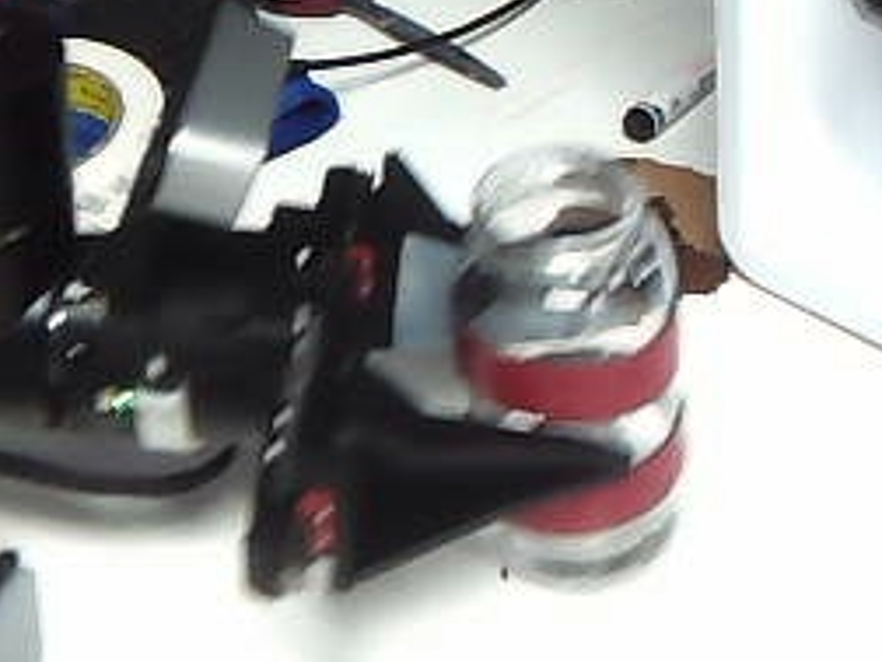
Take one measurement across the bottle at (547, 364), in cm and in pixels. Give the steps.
True size ≈ 5.5 cm
Endpoints: (462, 368), (672, 359)
Apparent size = √((672 - 462)² + (368 - 359)²) = 210 px
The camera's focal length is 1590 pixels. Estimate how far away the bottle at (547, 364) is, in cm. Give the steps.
Depth = focal length × true size / apparent size = 1590 × 5.5 / 210 = 41.6 cm
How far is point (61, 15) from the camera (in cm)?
71.6
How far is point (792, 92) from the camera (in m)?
0.548
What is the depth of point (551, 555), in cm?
46.0
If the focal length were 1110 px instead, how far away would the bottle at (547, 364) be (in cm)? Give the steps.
Depth = focal length × true size / apparent size = 1110 × 5.5 / 210 = 29.1 cm
